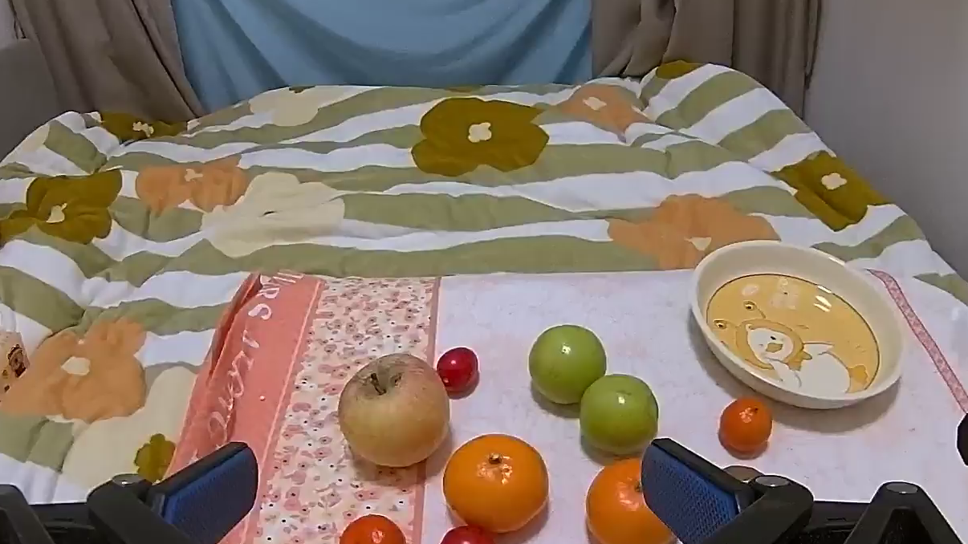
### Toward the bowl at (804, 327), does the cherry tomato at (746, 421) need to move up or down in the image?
up

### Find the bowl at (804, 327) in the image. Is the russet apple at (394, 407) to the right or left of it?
left

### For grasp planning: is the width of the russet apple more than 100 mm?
no

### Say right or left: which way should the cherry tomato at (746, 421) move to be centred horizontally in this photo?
left

